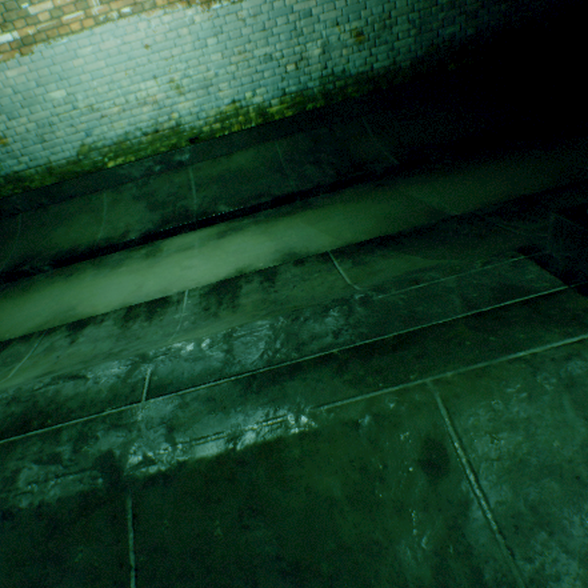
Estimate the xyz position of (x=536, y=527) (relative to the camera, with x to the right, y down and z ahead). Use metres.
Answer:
(0.79, 0.76, 1.48)

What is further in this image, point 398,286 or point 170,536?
point 398,286

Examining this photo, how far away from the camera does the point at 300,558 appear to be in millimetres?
1501

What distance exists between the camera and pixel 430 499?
1.55 m

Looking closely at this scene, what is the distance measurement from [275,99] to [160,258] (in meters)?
2.88

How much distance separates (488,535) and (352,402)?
0.61m

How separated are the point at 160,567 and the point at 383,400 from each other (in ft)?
3.34

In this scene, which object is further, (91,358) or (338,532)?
(91,358)

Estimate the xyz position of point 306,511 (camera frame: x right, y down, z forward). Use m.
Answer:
(0.04, 0.78, 1.57)

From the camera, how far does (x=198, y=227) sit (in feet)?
16.6

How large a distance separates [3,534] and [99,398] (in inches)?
25.8

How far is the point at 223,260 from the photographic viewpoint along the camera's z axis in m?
4.22

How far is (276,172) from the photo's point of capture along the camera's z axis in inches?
221

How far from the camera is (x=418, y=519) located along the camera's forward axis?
153 centimetres

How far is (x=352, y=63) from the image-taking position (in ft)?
18.9

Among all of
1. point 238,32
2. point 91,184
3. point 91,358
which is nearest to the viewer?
point 91,358

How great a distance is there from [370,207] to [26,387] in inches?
137

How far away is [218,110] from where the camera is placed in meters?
5.77

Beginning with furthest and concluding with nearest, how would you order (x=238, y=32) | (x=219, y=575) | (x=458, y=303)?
1. (x=238, y=32)
2. (x=458, y=303)
3. (x=219, y=575)

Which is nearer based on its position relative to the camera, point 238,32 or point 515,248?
point 515,248

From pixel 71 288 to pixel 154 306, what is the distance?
5.19 ft

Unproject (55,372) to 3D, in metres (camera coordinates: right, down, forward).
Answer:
(-1.54, 0.50, 2.68)

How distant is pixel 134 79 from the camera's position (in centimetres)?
539
